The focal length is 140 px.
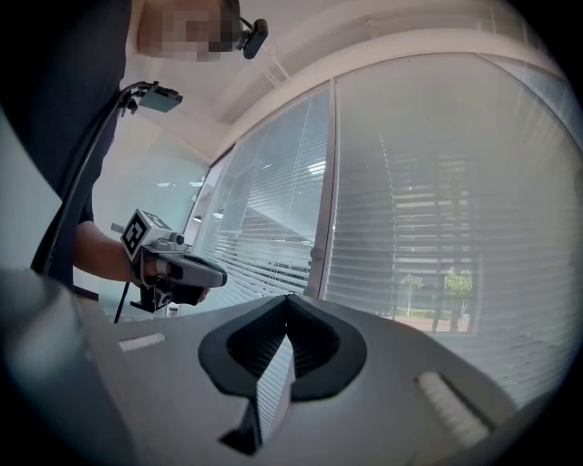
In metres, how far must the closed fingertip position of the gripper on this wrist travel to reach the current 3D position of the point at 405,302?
0.250

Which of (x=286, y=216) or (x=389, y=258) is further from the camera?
(x=286, y=216)

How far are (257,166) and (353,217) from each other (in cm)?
67.5

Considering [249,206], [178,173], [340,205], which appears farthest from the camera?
[178,173]

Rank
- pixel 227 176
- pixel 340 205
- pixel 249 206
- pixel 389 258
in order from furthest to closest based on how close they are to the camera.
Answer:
1. pixel 227 176
2. pixel 249 206
3. pixel 340 205
4. pixel 389 258

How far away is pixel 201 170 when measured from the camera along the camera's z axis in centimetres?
174.5

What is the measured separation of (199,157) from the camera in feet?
5.599

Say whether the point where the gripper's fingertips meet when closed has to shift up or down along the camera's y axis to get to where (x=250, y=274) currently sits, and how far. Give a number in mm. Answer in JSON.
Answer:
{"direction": "down", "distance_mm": 119}

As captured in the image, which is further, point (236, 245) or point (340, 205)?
point (236, 245)

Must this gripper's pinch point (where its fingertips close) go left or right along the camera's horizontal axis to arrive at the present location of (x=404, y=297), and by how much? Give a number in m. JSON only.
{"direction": "right", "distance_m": 0.220}

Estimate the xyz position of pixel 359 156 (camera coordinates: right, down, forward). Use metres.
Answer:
(0.209, -0.219, 0.355)

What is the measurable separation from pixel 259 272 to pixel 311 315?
441 mm

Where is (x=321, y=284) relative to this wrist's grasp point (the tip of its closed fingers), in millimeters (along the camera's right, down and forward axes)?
(83, 74, 200)

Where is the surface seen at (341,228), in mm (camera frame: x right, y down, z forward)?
(129, -3, 327)

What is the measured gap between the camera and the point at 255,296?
46.1 centimetres

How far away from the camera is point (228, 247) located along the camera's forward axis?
687 mm

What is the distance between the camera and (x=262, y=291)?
1.470 ft

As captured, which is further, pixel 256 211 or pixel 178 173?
pixel 178 173

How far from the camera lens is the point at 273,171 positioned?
64.1 cm

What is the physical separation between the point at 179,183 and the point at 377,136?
210.8cm

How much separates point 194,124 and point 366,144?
2611 mm

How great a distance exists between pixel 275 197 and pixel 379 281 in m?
0.472

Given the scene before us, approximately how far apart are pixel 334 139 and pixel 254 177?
479 millimetres

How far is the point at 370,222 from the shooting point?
0.286 metres

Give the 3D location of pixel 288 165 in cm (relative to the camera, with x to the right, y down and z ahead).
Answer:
(-0.1, -29.0, 58.4)

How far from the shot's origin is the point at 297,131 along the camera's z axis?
0.636 m

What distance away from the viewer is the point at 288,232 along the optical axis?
458 mm
